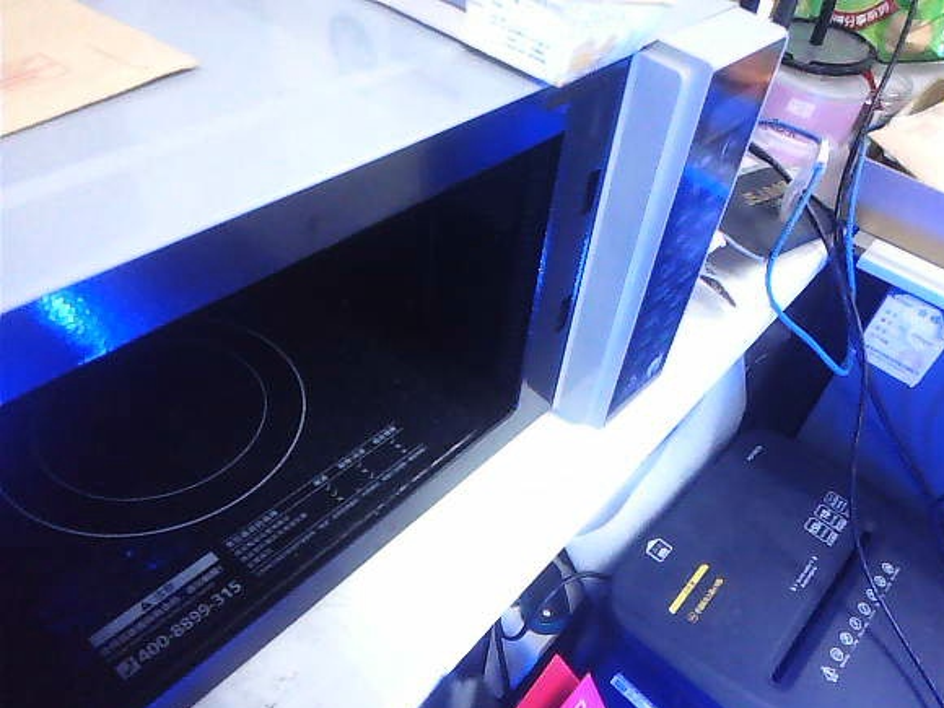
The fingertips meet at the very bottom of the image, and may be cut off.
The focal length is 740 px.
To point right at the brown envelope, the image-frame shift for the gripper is up.
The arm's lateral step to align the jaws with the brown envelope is 13.9 cm to the left.
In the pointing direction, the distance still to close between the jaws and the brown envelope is 18.9 cm.
